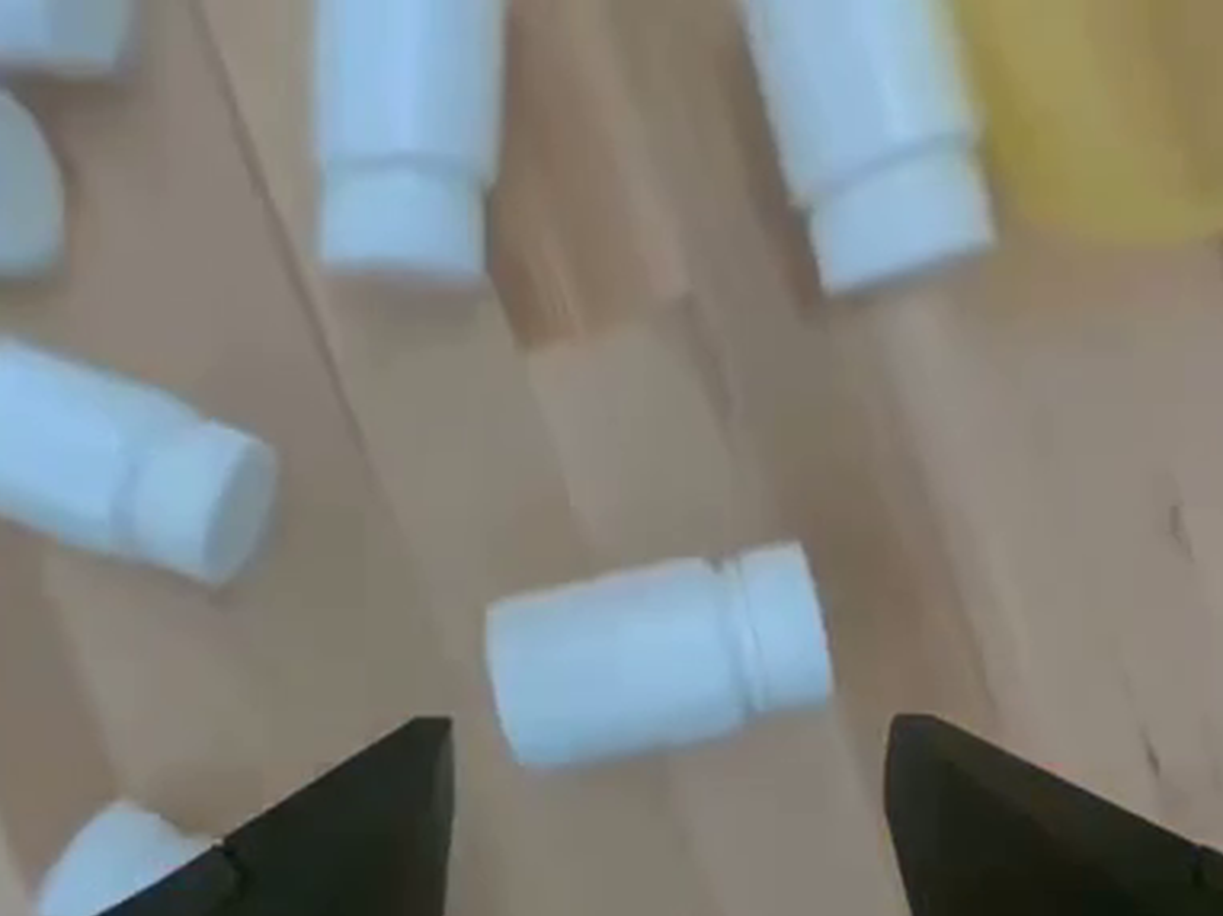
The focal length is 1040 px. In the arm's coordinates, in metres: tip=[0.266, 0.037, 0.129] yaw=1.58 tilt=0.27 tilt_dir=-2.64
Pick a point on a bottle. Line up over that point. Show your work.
Bottle: at (645, 654)
Going straight down, the gripper lands at: (693, 603)
Error right in the picture ≈ -0.009 m
Error up in the picture ≈ -0.011 m
Picture right, in the arm's axes = (cos(yaw), sin(yaw)) = (cos(1.58), sin(1.58)) = (-0.009, 1.000)
Picture up, in the arm's axes = (-sin(yaw), cos(yaw)) = (-1.000, -0.009)
Move = error right × picture right + error up × picture up = -0.009 × (-0.009, 1.000) + (-0.011) × (-1.000, -0.009) = (0.011, -0.009) m
New position = tip + move = (0.266, 0.037) + (0.011, -0.009) = (0.277, 0.028) m
Distance to move = √(0.011² + (-0.009)²) = 0.014 m
Lined up to begin with (within 0.02 m)? 0.014 < 0.02, so yes
